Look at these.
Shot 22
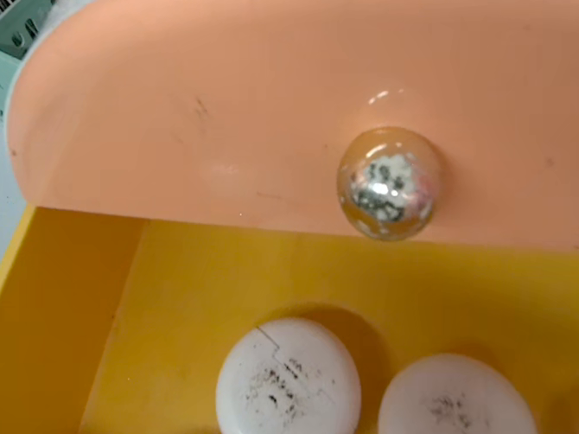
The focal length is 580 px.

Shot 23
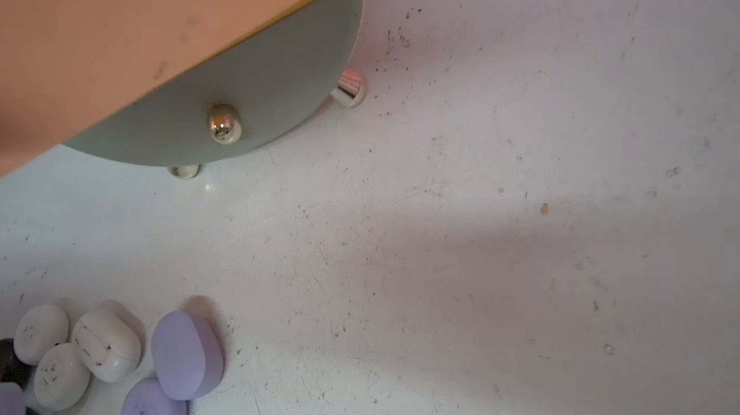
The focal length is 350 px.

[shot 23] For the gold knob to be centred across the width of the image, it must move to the right.
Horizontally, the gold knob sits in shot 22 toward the right.
